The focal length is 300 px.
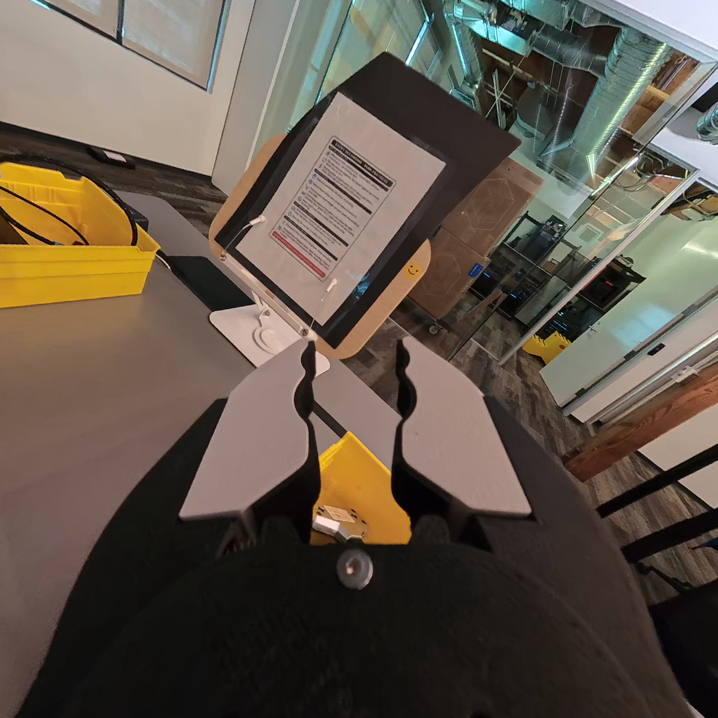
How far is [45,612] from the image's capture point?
23.9cm

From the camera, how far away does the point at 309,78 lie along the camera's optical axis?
346.1 cm

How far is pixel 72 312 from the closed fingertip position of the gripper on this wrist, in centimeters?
51.5

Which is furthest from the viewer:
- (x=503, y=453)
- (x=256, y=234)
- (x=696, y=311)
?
(x=696, y=311)

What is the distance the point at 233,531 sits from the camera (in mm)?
60

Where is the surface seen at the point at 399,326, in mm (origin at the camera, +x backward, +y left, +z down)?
(-3036, -413, -326)

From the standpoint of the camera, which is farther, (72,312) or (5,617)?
(72,312)

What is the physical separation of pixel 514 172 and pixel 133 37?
3047 millimetres

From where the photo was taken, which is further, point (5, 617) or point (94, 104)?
point (94, 104)

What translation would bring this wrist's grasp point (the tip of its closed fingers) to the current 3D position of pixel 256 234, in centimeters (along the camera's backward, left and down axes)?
(-34.9, 16.7, -19.7)

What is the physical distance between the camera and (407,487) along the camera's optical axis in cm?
7.2

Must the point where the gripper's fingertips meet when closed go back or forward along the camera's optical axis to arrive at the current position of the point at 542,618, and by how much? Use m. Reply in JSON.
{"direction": "back", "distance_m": 0.100}

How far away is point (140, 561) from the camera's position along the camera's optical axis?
0.180ft

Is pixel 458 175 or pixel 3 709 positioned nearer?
pixel 3 709

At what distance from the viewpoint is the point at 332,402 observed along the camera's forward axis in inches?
23.30

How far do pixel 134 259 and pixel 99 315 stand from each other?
3.95 inches

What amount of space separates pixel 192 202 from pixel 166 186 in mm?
250

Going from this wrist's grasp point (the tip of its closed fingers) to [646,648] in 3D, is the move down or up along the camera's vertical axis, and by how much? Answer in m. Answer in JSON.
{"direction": "down", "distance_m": 0.050}

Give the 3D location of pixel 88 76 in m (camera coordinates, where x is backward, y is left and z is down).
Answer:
(-2.098, 1.885, -1.970)

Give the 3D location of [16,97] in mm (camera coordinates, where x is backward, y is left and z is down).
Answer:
(-1917, 2181, -1667)

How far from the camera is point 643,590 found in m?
1.879

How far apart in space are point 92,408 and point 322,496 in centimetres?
30.7

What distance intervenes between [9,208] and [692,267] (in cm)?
504.7

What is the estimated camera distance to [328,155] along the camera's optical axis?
45.6cm

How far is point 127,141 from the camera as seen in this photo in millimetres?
2505

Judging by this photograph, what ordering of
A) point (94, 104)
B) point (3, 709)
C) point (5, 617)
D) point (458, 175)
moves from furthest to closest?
point (94, 104), point (458, 175), point (5, 617), point (3, 709)

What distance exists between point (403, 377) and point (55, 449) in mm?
405
